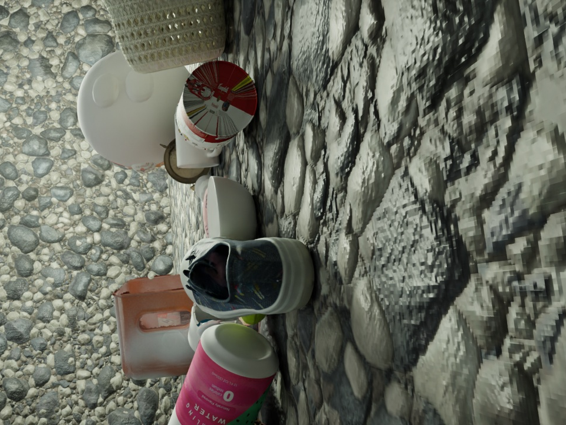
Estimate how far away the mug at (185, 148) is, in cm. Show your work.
Edge pixels: (175, 115), (218, 165)
True span ≈ 11.2 cm
Apparent span = √((218 - 175)² + (165 - 115)²) = 66 px
Focal length ≈ 540 px
Distance from the camera = focal length × true span / apparent span = 540 × 11.2 / 66 = 91.6 cm
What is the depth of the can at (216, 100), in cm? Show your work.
Edge pixels: (216, 60), (216, 149)
True span ≈ 10.9 cm
Apparent span = 149 - 60 = 89 px
Distance from the camera = focal length × true span / apparent span = 540 × 10.9 / 89 = 66.1 cm
